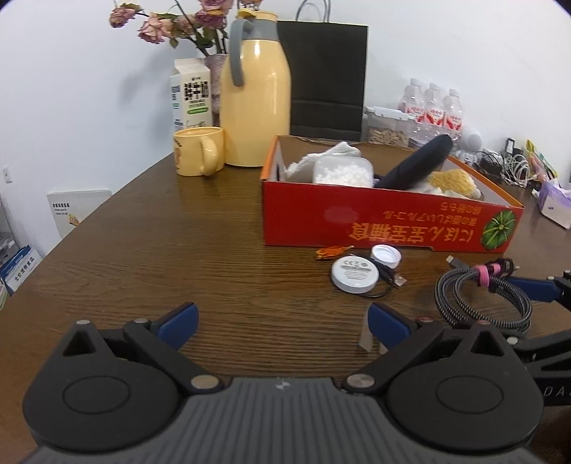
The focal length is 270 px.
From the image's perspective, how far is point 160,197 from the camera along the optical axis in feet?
1.238

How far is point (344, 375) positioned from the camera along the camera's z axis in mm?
153

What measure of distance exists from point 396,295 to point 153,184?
414mm

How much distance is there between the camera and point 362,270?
0.735 feet

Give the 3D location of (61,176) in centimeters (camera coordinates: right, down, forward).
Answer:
(-90.5, -25.4, 78.2)

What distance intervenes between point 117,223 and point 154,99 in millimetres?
542

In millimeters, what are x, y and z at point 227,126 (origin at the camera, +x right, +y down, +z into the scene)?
(-105, -210, 462)

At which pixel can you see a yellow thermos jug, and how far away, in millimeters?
(255, 107), 434 millimeters

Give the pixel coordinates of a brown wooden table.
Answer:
[171,257]

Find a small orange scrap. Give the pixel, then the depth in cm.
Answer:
(330, 252), 25.3 cm

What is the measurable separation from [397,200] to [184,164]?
0.365 meters

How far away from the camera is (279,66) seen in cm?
41.7

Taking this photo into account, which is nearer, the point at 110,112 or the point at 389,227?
the point at 389,227

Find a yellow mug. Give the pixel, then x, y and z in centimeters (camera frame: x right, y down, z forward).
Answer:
[198,152], at (-14.6, -14.8, 42.4)

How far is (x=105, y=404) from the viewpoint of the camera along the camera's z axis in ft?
0.138

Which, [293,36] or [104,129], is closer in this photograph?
[293,36]

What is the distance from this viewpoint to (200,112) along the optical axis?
0.523 m

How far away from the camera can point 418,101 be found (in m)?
0.586

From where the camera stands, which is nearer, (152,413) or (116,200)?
(152,413)

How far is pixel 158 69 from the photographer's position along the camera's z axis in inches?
23.58

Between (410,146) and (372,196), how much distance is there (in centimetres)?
47.5

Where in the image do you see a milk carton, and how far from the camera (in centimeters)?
(191, 95), 48.8 centimeters
